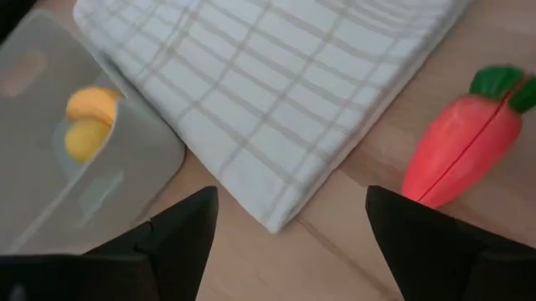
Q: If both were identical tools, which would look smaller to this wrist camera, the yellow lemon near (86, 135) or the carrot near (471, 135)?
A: The yellow lemon
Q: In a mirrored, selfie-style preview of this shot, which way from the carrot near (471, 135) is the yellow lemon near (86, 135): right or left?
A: Right
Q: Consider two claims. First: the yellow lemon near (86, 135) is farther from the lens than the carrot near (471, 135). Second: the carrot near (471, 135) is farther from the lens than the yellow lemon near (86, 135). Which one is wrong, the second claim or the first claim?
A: The second claim
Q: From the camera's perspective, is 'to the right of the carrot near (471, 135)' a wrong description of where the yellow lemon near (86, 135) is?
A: Yes
